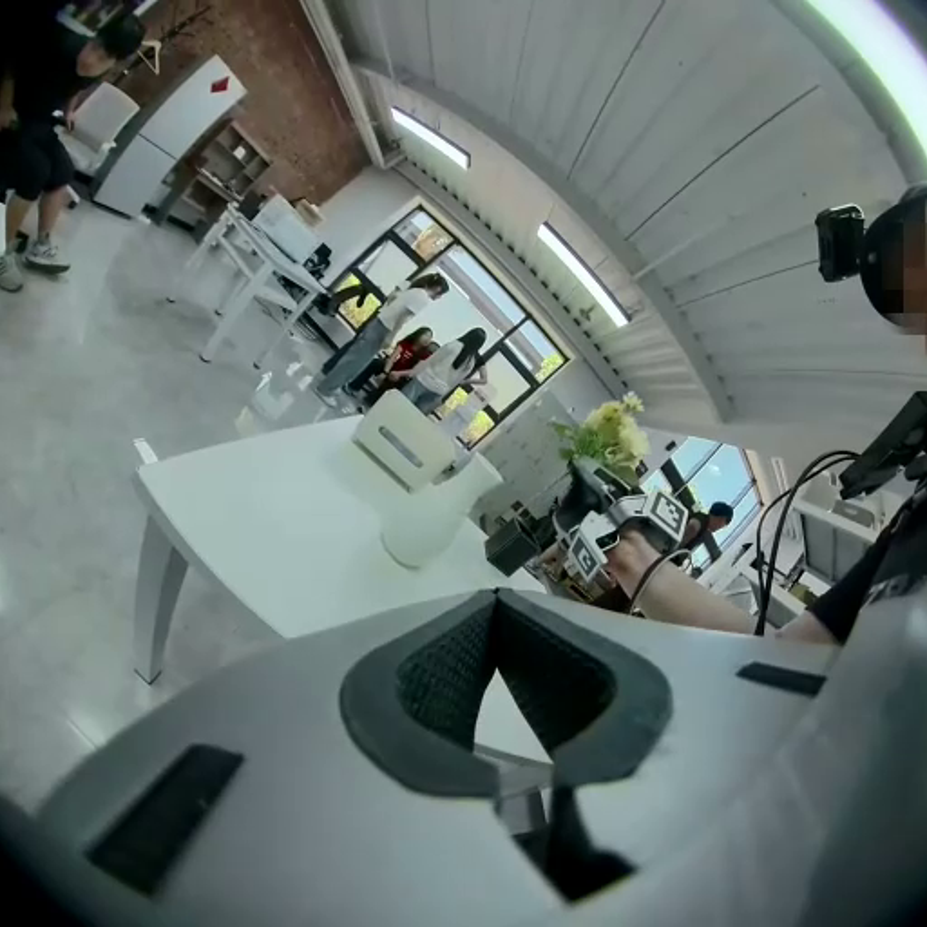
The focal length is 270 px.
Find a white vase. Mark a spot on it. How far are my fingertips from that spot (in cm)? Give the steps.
Where the fingertips would meet: pixel (509, 583), depth ~ 11.0 cm
White vase: pixel (426, 520), depth ~ 39.0 cm
Forward = object depth - fingertip depth = 39.0 - 11.0 = 28.0 cm
Right of the fingertips ~ -10.2 cm
Down from the fingertips ~ 3.9 cm
Distance = sqrt(forward**2 + right**2 + down**2) = sqrt(28.0**2 + (-10.2)**2 + 3.9**2) = 30.1 cm
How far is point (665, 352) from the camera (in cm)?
261.8
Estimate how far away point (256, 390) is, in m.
1.57
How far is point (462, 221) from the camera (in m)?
3.24
